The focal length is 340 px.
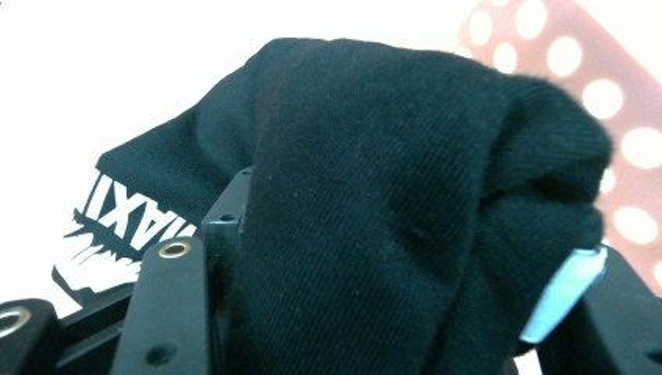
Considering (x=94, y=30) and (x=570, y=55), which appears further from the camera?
(x=94, y=30)

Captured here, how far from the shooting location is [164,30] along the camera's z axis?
170 mm

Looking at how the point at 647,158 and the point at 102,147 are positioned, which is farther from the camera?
the point at 102,147

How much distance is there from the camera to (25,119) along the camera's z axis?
0.171m

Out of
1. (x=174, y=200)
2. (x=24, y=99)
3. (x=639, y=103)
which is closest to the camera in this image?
(x=639, y=103)

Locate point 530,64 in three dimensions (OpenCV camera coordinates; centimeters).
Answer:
(6.0, -3.7, 10.1)

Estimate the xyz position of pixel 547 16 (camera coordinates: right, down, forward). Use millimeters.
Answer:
(58, -46, 91)

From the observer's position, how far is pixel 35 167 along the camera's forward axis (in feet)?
0.534

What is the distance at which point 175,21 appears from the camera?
16.8 centimetres

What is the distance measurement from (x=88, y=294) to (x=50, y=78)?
124 millimetres

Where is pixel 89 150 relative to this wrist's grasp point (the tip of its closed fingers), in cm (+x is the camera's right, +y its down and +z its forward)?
(-12.9, -2.0, 5.5)

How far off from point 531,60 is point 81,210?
14.7 cm

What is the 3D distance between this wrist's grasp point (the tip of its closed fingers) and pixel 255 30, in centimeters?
12.7

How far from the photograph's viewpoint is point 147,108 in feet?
0.573

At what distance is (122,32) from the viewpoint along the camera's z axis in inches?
6.42

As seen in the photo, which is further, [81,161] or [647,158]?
[81,161]

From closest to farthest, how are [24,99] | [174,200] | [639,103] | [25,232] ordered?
[639,103], [174,200], [25,232], [24,99]

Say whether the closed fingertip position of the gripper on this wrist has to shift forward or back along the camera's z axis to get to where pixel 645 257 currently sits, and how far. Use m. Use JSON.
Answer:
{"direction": "back", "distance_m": 0.024}

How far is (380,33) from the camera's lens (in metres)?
0.187

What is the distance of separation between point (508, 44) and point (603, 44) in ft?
0.091

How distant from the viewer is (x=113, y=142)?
6.61 inches

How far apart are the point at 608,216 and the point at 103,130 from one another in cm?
21.1

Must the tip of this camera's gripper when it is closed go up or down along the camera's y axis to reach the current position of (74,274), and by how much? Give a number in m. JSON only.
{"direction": "down", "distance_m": 0.026}

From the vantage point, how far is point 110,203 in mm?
105

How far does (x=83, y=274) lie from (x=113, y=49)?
0.389 feet

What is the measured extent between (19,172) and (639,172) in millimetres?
234

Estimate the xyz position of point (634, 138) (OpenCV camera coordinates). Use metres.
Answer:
(0.073, -0.012, 0.080)
